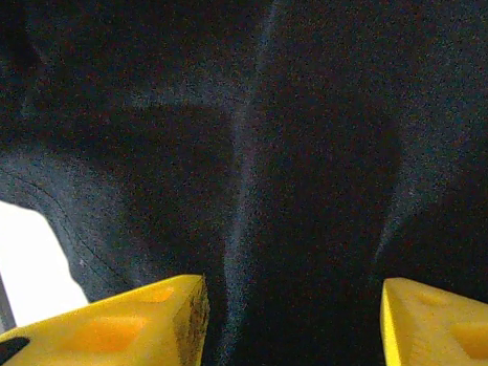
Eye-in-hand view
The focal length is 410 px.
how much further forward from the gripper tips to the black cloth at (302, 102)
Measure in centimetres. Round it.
4cm ahead.
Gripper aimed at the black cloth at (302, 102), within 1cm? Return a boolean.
false
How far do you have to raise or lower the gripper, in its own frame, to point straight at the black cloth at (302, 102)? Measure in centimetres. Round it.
The gripper should go 3cm up.
